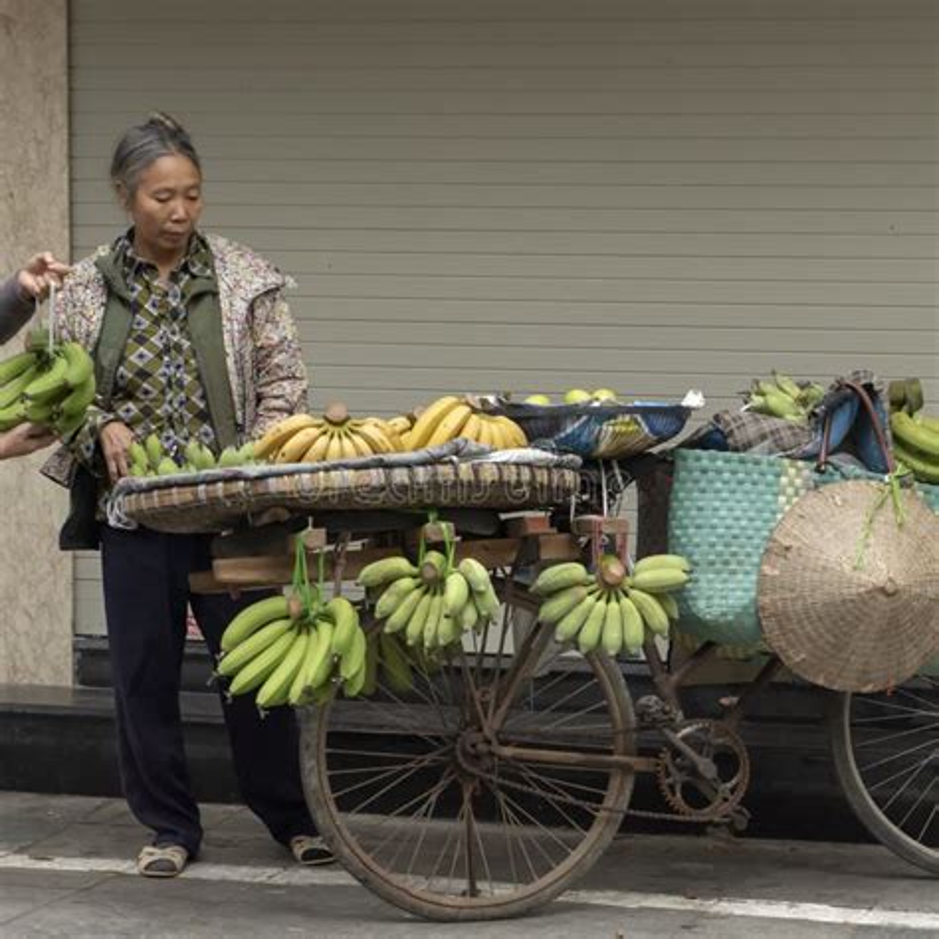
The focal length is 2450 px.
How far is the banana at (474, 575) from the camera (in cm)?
609.0
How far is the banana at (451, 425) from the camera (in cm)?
622.3
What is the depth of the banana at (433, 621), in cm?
608.2
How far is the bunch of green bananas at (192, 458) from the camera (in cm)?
654.3
